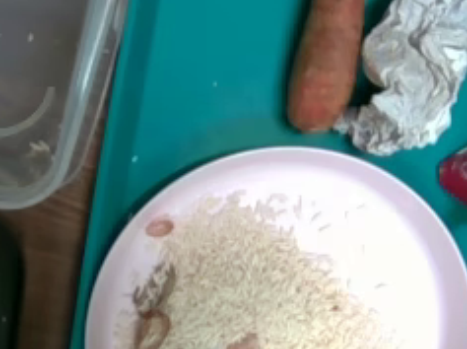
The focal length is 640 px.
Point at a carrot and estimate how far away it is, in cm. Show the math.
Pixel: (326, 64)
Opposite edges: (312, 9), (361, 19)
Apparent span = sqrt((361 - 312)^2 + (19 - 9)^2) = 50 px
Real span ≈ 2.1 cm
Depth = focal length * real span / apparent span = 640 * 2.1 / 50 = 26.9 cm
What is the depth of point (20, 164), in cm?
30.2
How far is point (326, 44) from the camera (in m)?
0.273
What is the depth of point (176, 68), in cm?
29.9
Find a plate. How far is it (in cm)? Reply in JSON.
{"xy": [361, 221], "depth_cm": 30.7}
